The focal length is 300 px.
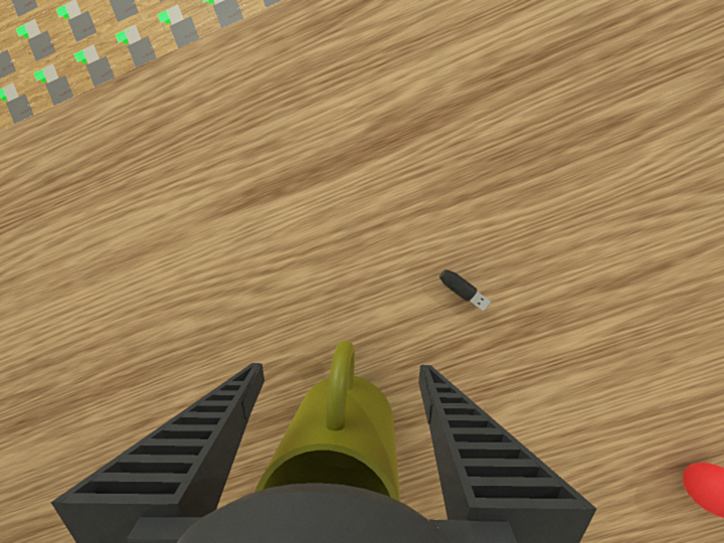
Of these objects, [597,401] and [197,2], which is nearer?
[597,401]

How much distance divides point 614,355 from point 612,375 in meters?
0.014

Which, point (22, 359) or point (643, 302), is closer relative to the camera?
point (643, 302)

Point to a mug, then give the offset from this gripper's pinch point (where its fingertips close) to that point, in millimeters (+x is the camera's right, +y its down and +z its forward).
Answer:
[348,436], offset (4, 29, -5)

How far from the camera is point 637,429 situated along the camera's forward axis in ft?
0.680

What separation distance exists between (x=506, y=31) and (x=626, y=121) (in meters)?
0.100

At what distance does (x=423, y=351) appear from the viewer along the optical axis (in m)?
0.214

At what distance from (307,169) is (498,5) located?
168 millimetres

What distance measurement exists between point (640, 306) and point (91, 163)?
40.4 cm

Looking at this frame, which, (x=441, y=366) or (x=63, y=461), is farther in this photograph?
(x=63, y=461)

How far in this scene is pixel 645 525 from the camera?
21.0 centimetres

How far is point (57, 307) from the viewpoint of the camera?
9.01 inches

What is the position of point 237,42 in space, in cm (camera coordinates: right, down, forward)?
(-8.8, -16.2, 21.2)

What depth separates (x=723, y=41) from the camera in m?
0.193

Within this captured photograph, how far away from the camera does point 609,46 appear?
197 millimetres

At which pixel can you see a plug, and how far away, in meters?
(464, 289), 0.197 meters

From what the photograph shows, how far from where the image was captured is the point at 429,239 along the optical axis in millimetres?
210

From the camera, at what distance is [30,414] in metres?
0.234

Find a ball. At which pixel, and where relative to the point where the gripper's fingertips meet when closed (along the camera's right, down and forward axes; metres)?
[706,486], offset (0.224, 0.083, 0.037)

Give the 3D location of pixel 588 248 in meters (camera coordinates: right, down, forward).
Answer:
(0.154, -0.015, 0.204)
